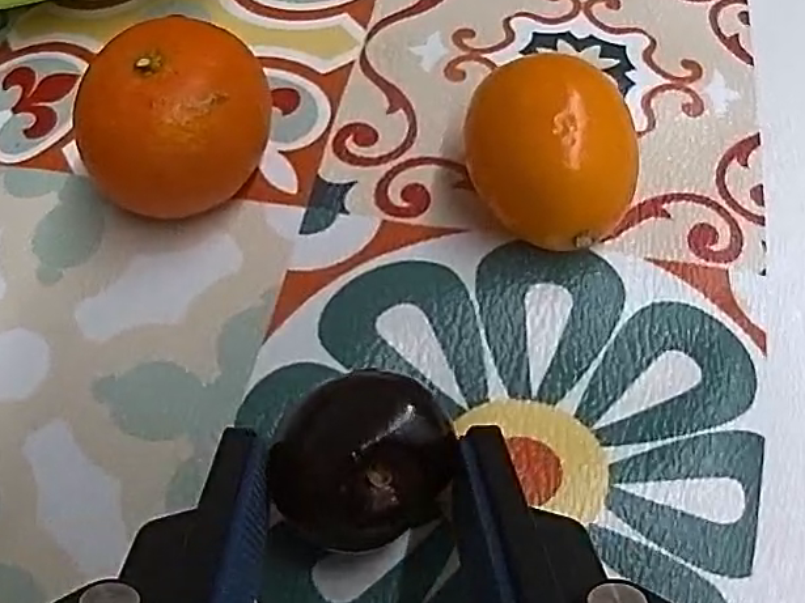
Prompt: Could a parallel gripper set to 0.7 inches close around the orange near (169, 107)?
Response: Nope

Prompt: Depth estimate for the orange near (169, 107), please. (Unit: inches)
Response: 5.6 inches

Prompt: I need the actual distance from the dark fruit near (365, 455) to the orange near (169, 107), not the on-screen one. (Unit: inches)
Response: 2.8 inches

